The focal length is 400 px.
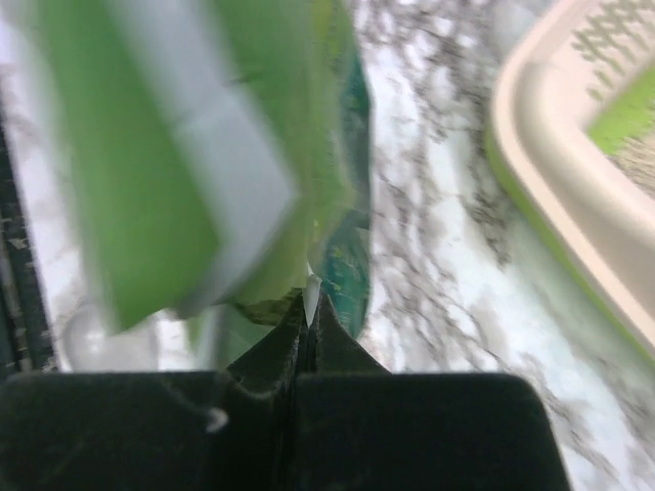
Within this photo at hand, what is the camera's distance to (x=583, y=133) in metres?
0.245

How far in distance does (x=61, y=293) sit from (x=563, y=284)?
0.422 metres

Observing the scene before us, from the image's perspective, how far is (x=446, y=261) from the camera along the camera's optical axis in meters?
0.341

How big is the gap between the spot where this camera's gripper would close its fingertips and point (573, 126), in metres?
0.207

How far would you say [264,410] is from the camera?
0.147 feet

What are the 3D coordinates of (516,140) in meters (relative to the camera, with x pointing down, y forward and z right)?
(-0.070, 0.262, 0.122)

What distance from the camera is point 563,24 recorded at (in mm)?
260

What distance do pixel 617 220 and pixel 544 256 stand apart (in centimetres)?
11.2

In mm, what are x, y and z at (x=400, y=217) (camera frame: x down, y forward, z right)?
(-26, 341, 60)

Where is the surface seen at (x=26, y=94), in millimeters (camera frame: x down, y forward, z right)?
(-129, 335, -256)

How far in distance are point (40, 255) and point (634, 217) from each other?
1.402 feet

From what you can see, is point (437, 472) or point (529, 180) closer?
point (437, 472)

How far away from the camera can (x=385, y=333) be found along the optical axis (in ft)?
1.102

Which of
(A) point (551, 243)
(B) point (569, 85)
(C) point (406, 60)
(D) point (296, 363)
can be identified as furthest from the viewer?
(C) point (406, 60)

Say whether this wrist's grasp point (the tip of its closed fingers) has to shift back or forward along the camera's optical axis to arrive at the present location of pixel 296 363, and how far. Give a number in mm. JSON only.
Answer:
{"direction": "back", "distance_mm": 63}

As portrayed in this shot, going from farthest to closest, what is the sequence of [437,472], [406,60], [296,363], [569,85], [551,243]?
[406,60], [551,243], [569,85], [296,363], [437,472]

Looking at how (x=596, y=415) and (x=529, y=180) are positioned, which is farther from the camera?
(x=596, y=415)

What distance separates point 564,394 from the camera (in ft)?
1.113

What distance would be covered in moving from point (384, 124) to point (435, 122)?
45mm

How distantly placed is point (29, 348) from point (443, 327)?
0.344 m

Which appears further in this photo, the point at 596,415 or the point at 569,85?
the point at 596,415

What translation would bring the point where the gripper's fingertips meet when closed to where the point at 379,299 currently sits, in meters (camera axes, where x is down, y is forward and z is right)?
(0.023, 0.188, 0.047)

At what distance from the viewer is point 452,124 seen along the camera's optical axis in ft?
1.139

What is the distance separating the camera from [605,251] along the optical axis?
0.833ft

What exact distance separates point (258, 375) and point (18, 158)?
1.211 ft

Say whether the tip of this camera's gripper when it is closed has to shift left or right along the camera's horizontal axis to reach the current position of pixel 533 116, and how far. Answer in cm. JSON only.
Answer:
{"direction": "right", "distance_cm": 13.4}

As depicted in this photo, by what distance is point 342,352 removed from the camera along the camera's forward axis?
9.0 centimetres
